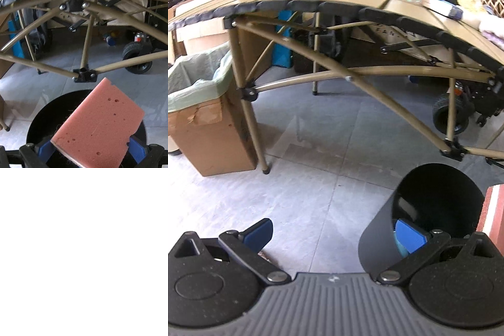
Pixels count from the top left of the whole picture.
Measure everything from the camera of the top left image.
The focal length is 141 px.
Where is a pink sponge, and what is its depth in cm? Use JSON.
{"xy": [101, 131], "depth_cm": 12.6}
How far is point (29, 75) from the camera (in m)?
0.841
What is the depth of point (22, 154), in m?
0.078
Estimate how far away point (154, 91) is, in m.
0.667
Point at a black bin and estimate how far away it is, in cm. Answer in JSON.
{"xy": [39, 125], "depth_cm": 27.2}
